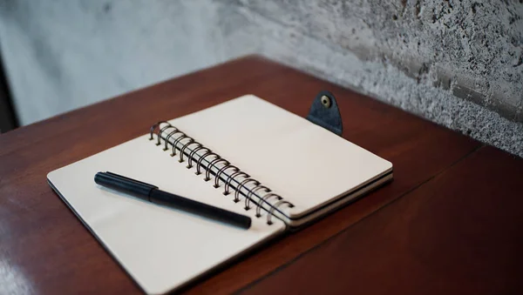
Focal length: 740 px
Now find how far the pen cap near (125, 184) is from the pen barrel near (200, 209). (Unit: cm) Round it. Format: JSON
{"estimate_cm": 7}

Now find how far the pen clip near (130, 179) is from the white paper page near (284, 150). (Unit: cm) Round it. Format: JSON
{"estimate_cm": 13}

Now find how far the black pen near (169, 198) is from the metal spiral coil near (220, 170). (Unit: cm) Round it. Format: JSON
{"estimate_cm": 5}

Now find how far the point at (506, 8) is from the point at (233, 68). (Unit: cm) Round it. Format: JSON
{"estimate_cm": 33}

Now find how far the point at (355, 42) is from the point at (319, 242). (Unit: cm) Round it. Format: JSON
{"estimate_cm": 28}

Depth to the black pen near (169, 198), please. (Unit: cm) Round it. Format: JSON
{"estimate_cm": 57}

